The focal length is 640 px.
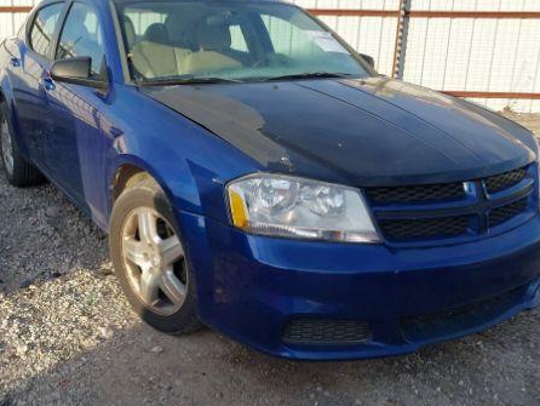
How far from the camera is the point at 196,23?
12.0 feet

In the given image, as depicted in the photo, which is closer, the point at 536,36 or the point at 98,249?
the point at 98,249

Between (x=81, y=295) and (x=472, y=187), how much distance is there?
2.11 meters

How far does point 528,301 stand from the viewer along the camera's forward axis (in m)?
2.89

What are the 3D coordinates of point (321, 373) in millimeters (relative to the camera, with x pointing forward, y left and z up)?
(2795, -223, -744)

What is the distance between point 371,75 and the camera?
12.9 ft

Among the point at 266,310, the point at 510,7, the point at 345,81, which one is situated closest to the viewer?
the point at 266,310

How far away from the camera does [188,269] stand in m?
2.63

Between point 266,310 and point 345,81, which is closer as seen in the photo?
point 266,310

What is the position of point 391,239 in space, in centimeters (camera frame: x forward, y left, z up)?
(237, -44, -13)

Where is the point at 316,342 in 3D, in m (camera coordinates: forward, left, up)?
(2.41, -0.17, -0.52)

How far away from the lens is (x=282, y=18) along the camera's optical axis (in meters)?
4.15

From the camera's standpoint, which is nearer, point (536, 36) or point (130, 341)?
point (130, 341)

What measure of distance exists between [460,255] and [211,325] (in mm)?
1004

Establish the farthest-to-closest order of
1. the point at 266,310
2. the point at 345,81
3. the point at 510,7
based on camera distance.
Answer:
the point at 510,7 > the point at 345,81 > the point at 266,310

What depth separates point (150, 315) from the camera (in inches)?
119

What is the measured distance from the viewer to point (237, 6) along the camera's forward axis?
397 cm

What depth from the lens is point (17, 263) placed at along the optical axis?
3867mm

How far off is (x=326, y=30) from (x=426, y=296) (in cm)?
240

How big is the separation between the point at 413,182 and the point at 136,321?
61.4 inches

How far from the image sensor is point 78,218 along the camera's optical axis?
4.63 meters

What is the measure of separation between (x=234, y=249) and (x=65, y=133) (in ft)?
6.14

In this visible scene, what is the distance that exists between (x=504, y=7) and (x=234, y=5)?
27.6 feet
